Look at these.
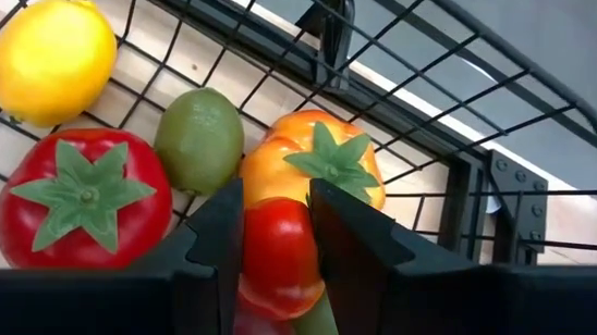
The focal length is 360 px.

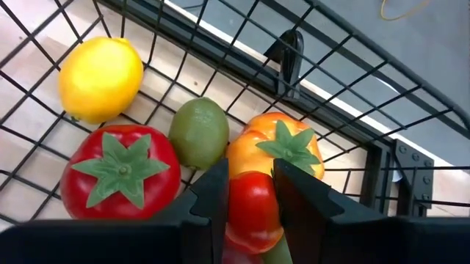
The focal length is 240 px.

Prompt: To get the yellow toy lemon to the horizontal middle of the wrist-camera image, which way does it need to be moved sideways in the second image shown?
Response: right

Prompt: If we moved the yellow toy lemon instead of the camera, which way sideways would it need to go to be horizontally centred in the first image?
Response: right

